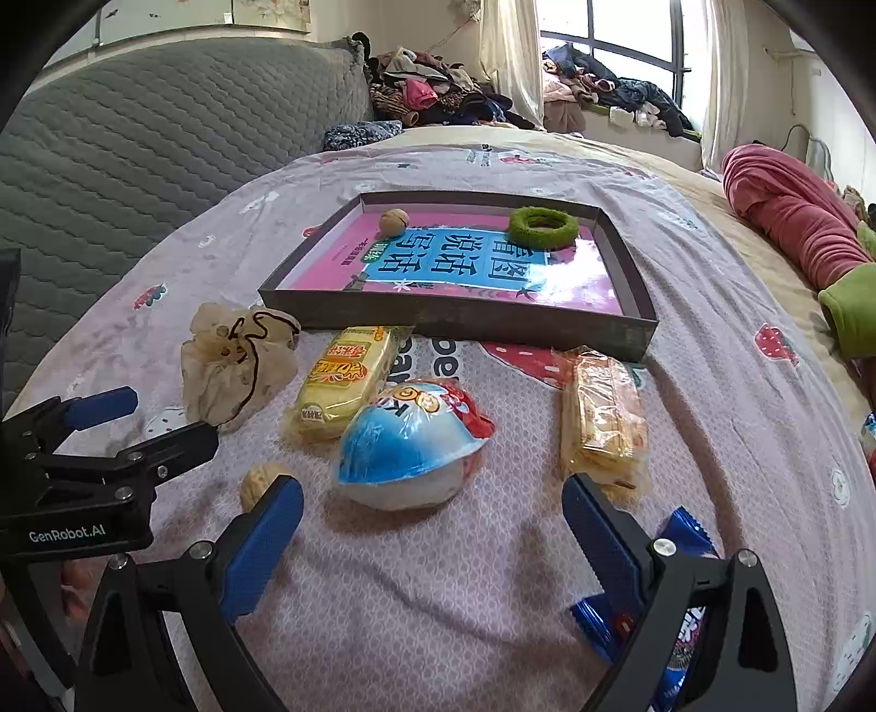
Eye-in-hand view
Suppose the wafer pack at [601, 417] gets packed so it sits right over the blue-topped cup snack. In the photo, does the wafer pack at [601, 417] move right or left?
Left
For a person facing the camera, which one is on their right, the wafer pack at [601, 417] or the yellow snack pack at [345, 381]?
The yellow snack pack
